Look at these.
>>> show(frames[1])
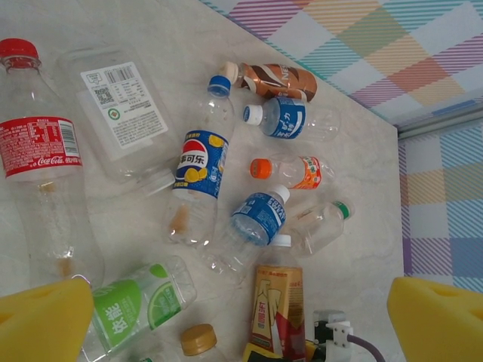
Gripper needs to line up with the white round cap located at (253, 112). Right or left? Right.
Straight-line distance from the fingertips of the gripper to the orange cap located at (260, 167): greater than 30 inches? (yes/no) No.
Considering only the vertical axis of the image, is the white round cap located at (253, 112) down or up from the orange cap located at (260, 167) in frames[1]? Up.
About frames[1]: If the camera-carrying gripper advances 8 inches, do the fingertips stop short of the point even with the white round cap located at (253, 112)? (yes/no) Yes.
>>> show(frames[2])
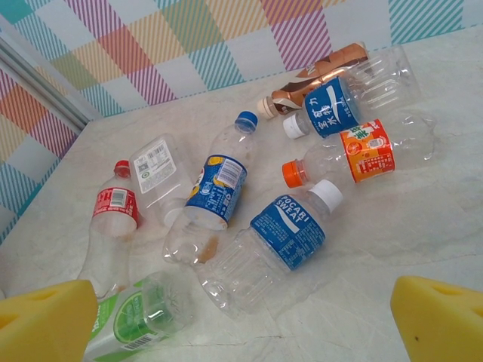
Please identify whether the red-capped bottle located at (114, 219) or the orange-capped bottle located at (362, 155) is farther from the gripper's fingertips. The red-capped bottle.
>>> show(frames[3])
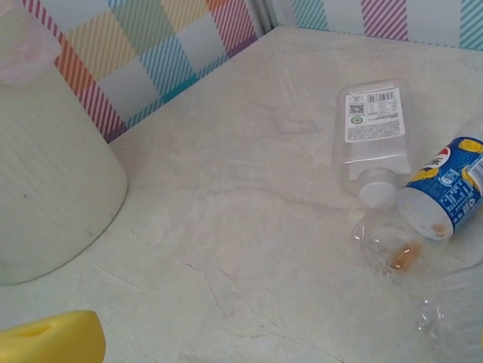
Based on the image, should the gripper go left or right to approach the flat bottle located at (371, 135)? Right.
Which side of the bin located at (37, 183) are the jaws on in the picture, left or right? Right.
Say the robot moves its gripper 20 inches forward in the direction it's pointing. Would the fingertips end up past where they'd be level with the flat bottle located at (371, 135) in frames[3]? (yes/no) Yes.
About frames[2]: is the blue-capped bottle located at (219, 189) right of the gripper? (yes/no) No.
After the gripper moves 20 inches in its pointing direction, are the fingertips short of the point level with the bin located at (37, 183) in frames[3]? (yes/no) No.
